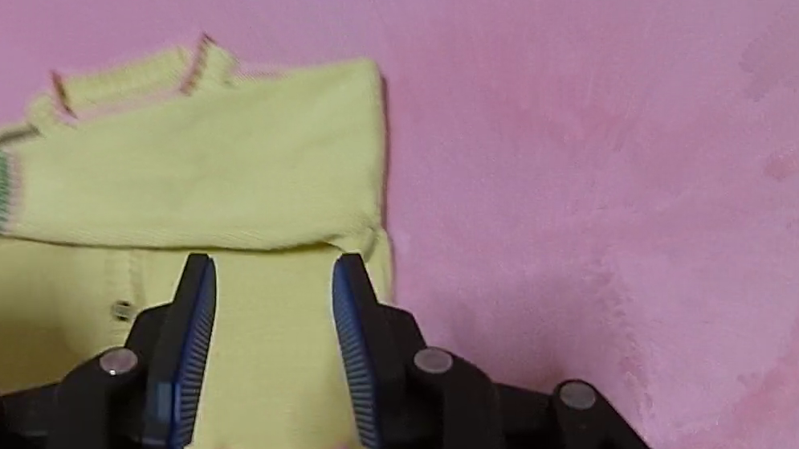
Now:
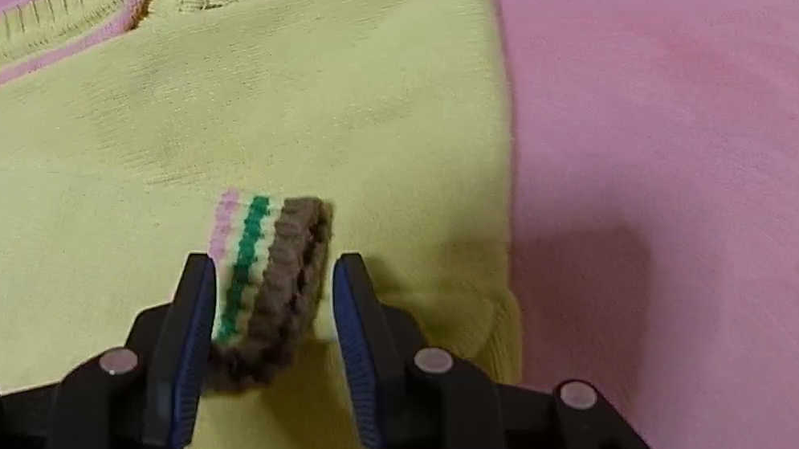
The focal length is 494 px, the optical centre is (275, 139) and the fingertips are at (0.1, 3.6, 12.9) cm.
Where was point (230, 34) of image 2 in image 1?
[240, 95]
